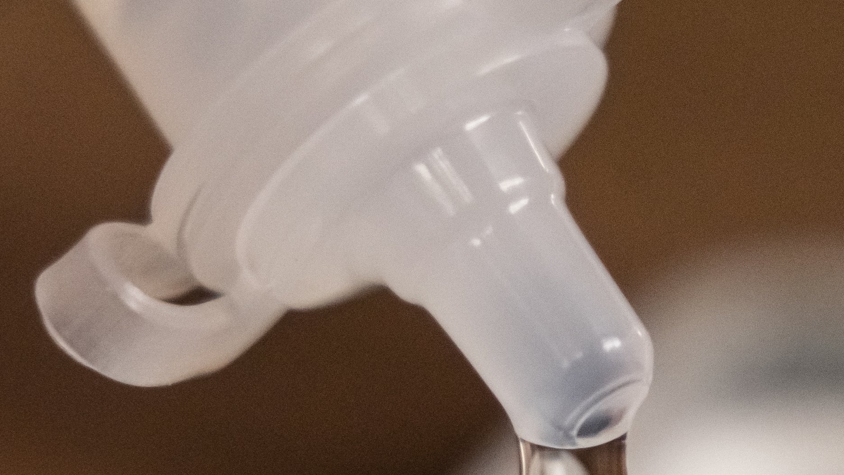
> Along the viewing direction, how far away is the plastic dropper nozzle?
about 8.9 centimeters
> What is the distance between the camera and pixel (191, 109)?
about 8.9 centimeters
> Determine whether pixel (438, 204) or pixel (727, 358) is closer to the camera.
pixel (438, 204)
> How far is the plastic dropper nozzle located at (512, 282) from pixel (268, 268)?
about 0.8 centimeters
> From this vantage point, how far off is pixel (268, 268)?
about 9.0 centimeters
